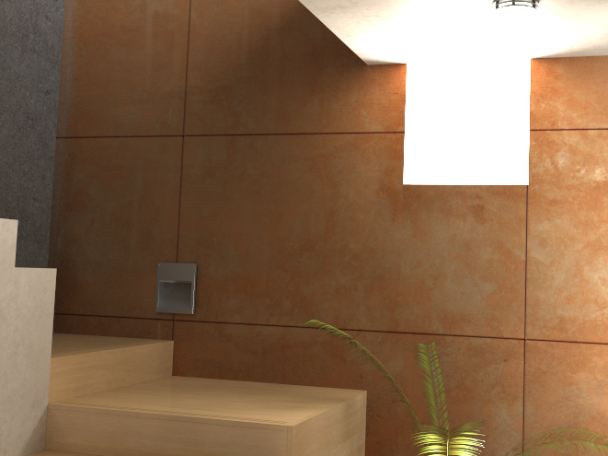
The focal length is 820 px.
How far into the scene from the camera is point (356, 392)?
3868 millimetres

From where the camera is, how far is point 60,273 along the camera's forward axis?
459 cm

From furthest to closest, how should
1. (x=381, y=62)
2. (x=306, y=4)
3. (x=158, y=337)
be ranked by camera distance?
(x=158, y=337) → (x=381, y=62) → (x=306, y=4)

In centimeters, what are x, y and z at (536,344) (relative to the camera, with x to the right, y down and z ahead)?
(106, 54, 369)

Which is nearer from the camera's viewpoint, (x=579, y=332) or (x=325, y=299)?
(x=579, y=332)

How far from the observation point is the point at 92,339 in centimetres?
426

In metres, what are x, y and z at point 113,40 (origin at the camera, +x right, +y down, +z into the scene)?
(-1.05, -1.04, 4.57)

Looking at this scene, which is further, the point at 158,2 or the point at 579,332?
the point at 158,2

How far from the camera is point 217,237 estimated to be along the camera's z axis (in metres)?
4.27

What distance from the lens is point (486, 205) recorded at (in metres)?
3.80

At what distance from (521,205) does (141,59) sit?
7.22ft

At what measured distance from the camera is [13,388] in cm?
318

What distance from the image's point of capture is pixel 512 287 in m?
3.74

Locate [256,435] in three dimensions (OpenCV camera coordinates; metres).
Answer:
(-0.17, 0.76, 3.06)

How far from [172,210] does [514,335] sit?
1.88 meters

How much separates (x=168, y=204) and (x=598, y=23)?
2.35 metres

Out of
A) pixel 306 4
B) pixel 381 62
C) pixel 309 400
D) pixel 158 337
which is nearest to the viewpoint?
pixel 306 4

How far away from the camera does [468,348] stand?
149 inches

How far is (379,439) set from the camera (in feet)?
12.8

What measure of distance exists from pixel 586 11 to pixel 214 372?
2.49 metres

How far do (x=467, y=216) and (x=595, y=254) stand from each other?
607 millimetres

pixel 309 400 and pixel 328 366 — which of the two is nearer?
pixel 309 400

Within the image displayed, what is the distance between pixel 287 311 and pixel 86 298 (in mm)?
1168
